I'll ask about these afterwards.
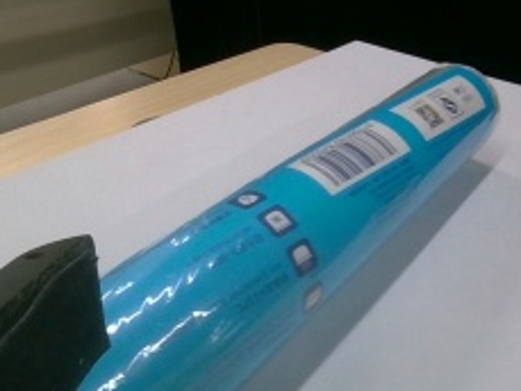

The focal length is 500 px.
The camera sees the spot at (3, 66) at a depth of one hundred forty-one centimetres.
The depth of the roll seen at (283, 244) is seventeen centimetres.
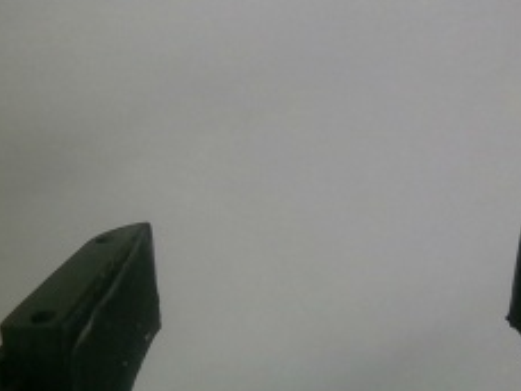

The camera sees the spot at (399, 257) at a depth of twenty-eight centimetres.
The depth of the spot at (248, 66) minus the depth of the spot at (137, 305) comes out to twenty-one centimetres.
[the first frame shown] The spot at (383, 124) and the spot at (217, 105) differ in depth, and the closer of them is the spot at (383, 124).
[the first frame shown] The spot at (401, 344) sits twenty centimetres from the camera.
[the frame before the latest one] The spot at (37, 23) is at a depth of one hundred forty-four centimetres.
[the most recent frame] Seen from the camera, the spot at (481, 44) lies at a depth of thirty-three centimetres.
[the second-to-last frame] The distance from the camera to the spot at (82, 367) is eight centimetres.
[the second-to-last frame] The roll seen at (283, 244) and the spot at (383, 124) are ten centimetres apart.
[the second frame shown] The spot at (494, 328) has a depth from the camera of twenty-eight centimetres.
